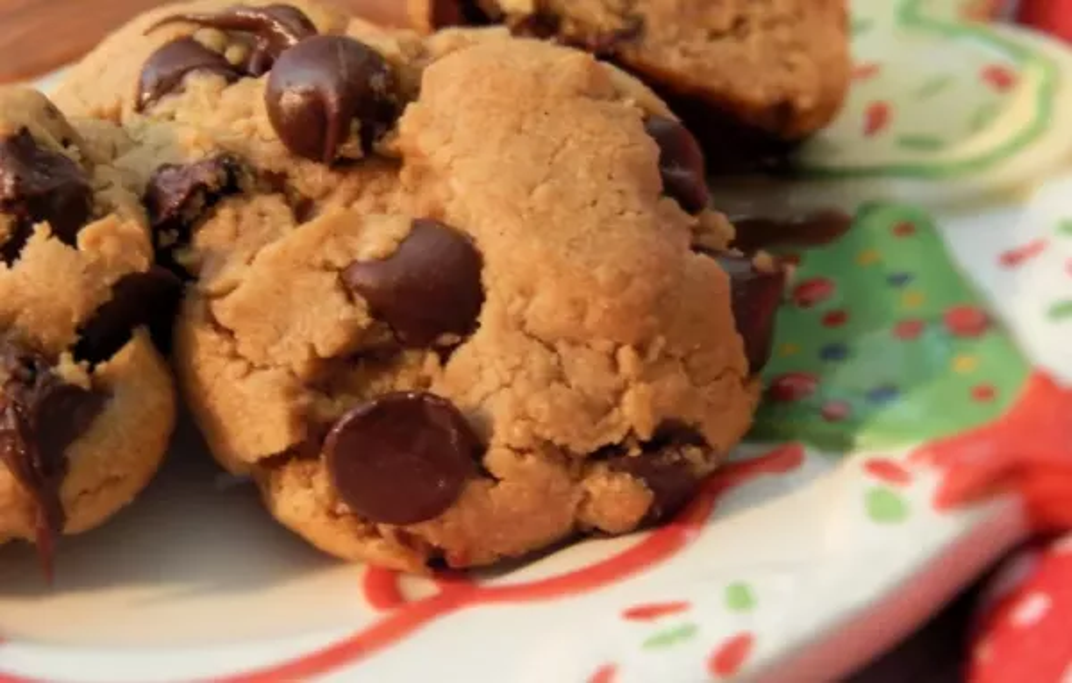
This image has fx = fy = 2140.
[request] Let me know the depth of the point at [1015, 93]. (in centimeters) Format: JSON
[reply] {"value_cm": 20.1}
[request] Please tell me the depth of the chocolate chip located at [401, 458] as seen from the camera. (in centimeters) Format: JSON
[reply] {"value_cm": 15.4}
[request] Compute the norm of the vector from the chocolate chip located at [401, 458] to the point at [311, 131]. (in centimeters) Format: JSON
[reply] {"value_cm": 2.7}
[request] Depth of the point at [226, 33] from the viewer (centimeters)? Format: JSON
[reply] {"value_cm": 17.6}
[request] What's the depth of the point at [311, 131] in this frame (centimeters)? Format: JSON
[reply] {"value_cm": 16.3}
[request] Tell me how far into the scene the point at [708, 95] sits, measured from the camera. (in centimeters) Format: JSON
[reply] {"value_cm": 18.7}
